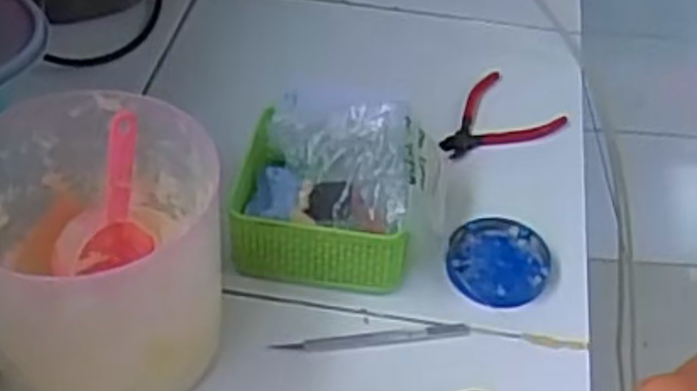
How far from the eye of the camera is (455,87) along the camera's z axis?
3.573 feet

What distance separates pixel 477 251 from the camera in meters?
0.734

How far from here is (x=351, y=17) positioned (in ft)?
3.252

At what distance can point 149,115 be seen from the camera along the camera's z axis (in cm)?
63.2

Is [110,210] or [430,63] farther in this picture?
[430,63]

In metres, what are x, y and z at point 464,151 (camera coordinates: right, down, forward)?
(0.100, -0.038, 0.818)

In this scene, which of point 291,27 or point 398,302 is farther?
point 291,27

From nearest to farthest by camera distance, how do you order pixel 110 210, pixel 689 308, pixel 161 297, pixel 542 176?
pixel 161 297 → pixel 110 210 → pixel 542 176 → pixel 689 308

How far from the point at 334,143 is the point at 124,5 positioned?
379 millimetres

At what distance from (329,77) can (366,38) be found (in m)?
0.076

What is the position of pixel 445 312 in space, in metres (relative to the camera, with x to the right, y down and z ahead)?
(0.071, 0.085, 0.698)

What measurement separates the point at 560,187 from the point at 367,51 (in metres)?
0.320

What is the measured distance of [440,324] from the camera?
69.2cm

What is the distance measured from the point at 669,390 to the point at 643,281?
1.508 m

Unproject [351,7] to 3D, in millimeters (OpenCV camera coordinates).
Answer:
(3, -196, 987)

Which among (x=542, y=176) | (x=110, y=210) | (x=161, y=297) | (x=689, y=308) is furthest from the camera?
(x=689, y=308)

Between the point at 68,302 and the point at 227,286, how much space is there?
194 mm

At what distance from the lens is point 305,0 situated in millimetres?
990

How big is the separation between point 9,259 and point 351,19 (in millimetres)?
467

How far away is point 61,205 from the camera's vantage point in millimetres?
678

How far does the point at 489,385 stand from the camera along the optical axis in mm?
651

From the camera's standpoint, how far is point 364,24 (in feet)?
3.272
